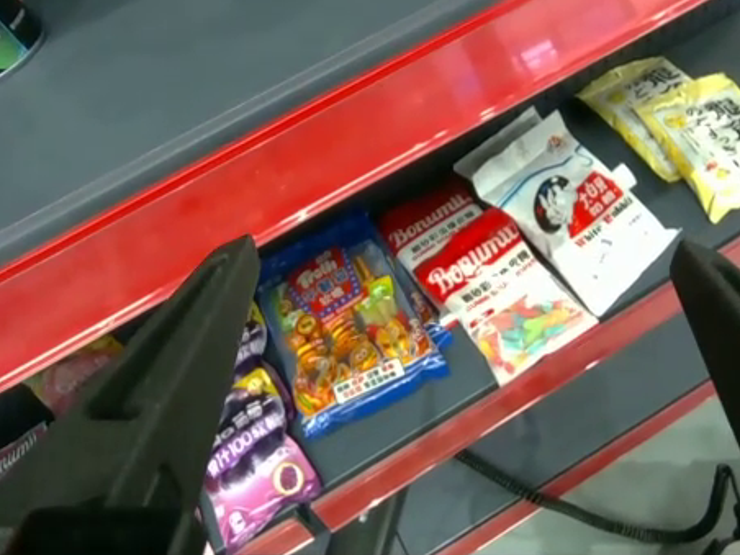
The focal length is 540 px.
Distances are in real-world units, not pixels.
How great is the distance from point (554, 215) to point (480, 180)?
0.092 meters

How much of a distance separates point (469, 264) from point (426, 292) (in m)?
0.056

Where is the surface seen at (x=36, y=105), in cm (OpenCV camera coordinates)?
(-15.2, -7.9, 26.2)

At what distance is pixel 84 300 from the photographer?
21.7cm

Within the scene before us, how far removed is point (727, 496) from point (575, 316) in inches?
21.02

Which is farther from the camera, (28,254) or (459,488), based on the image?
(459,488)

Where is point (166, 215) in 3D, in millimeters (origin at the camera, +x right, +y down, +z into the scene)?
(-76, -23, 211)

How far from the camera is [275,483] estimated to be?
541mm

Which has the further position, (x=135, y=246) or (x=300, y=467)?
(x=300, y=467)

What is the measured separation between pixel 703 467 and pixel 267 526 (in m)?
0.770

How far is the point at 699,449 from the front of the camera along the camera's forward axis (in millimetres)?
885

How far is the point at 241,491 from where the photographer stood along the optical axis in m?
0.548

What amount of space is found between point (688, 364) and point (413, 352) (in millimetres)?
588

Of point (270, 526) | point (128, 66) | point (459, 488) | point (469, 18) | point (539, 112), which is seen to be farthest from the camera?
point (459, 488)

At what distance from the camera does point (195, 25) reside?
259mm

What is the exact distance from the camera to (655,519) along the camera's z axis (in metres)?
0.854

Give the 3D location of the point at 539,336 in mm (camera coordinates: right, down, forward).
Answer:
(179, 63, 542)

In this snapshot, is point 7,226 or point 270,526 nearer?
point 7,226

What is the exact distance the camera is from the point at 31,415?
27.21 inches

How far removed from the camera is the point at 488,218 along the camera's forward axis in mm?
593

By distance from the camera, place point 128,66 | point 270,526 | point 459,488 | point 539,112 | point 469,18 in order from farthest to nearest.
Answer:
point 459,488
point 539,112
point 270,526
point 128,66
point 469,18

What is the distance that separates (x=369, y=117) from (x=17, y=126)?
0.536 feet

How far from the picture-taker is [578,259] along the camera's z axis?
0.554 meters
